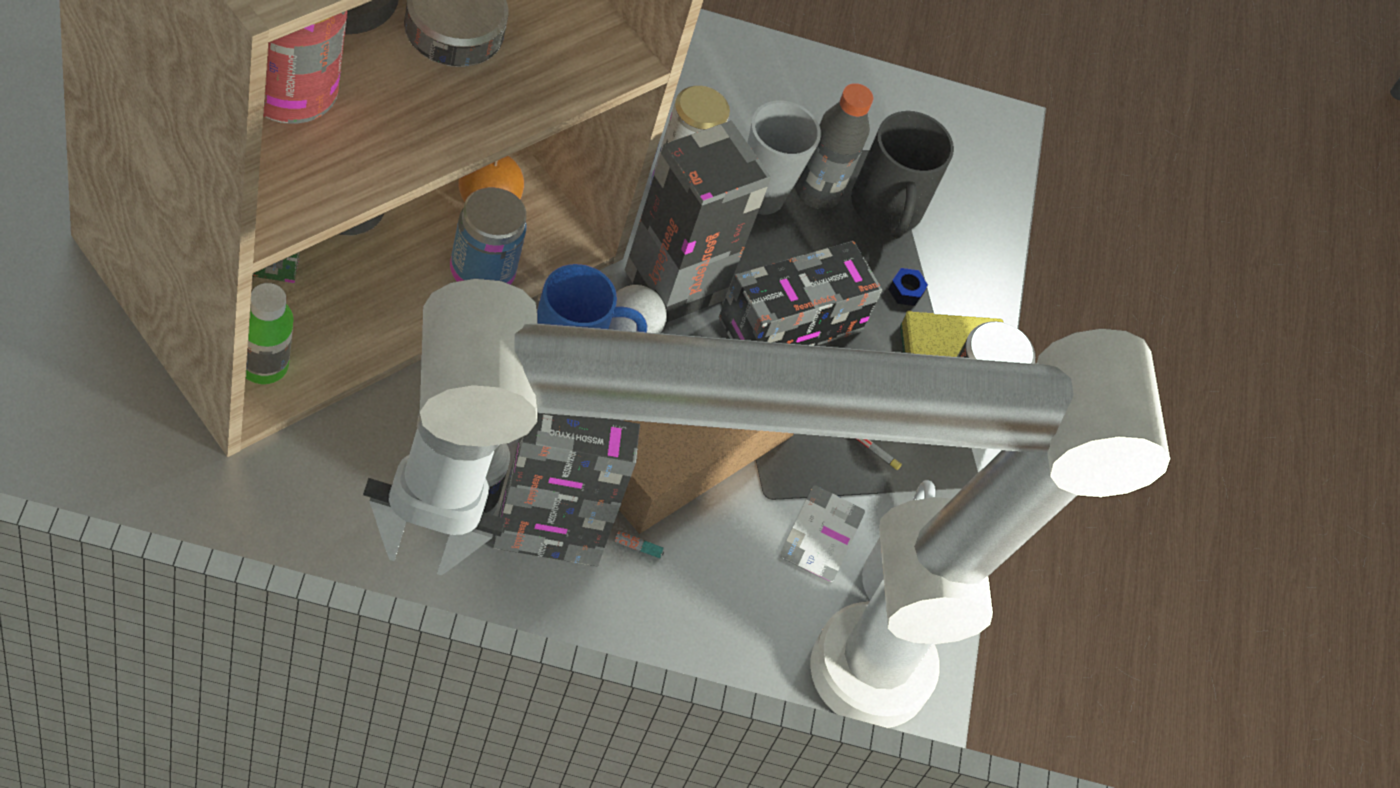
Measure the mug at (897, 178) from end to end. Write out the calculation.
Real span ≈ 12.3 cm
Opposite edges: (874, 227), (928, 115)
Span in pixels = √((928 - 874)² + (227 - 115)²) = 124 px
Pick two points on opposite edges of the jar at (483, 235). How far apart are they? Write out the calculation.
Real span ≈ 6.1 cm
Opposite edges: (456, 230), (522, 243)
Span in pixels = √((522 - 456)² + (243 - 230)²) = 67 px
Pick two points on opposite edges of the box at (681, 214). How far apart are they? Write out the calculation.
Real span ≈ 9.9 cm
Opposite edges: (646, 201), (746, 240)
Span in pixels = √((746 - 646)² + (240 - 201)²) = 107 px
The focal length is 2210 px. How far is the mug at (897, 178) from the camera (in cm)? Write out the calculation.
Distance = focal length × real span / span in pixels = 2210 × 12.3 / 124 = 219.2 cm
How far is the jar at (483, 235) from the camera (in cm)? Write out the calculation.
Distance = focal length × real span / span in pixels = 2210 × 6.1 / 67 = 201.2 cm
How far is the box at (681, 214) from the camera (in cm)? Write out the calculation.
Distance = focal length × real span / span in pixels = 2210 × 9.9 / 107 = 204.5 cm
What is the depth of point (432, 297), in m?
1.603
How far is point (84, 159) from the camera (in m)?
1.898
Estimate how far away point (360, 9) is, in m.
1.839
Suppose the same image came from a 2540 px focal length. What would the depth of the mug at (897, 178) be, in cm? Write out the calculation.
Distance = focal length × real span / span in pixels = 2540 × 12.3 / 124 = 252.0 cm
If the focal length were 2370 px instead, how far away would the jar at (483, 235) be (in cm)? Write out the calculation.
Distance = focal length × real span / span in pixels = 2370 × 6.1 / 67 = 215.8 cm
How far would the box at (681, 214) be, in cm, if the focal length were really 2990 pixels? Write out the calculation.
Distance = focal length × real span / span in pixels = 2990 × 9.9 / 107 = 276.6 cm
